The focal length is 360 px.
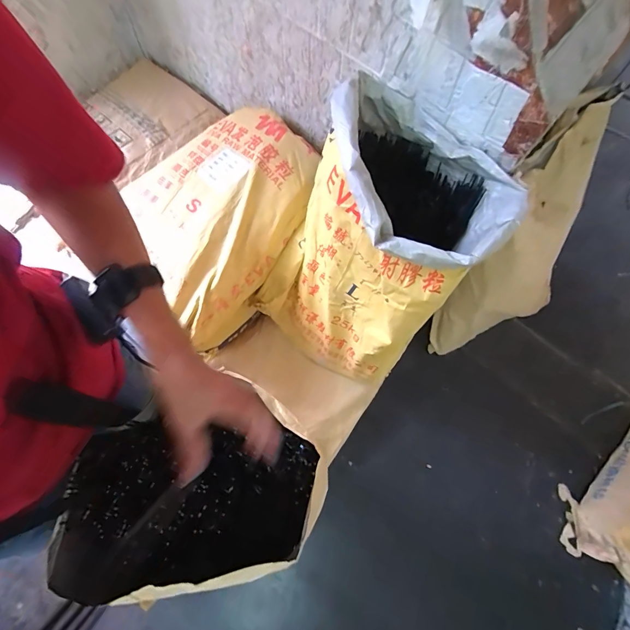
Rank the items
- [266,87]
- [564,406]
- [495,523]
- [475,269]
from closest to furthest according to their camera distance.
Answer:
[475,269], [266,87], [495,523], [564,406]

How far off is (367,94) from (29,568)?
1.489 meters

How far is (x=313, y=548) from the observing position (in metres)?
1.044

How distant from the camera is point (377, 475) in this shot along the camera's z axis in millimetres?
1108

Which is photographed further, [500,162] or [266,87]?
[266,87]

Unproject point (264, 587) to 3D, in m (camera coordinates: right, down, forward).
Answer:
(-0.142, 0.766, 1.009)

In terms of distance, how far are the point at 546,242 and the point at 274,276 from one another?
0.624 meters

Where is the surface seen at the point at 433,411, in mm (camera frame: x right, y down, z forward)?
(382, 312, 1156)

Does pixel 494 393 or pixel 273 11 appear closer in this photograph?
pixel 273 11

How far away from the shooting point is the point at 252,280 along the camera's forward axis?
862 millimetres

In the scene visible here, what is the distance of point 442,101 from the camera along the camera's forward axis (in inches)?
24.43

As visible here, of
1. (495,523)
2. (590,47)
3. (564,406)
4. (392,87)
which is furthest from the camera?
(564,406)

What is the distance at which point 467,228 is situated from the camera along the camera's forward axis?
2.199 ft

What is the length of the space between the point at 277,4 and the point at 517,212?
60.0 centimetres

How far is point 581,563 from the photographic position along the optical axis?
1.055 metres

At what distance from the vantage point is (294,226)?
867 millimetres

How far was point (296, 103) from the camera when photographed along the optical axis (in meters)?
0.872

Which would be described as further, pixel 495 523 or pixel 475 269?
pixel 495 523

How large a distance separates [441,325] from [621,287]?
0.861 m

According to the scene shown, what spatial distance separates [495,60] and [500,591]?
1.233m

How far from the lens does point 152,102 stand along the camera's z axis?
3.635 feet

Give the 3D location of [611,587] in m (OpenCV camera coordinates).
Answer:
(0.853, 0.783, 1.033)

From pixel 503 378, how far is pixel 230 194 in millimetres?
1010
